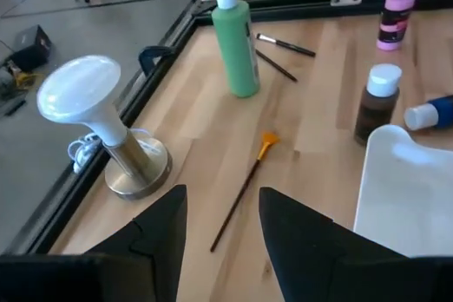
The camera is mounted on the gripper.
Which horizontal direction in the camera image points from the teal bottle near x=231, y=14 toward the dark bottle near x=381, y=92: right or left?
right
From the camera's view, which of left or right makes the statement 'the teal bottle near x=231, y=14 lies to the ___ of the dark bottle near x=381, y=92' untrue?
right
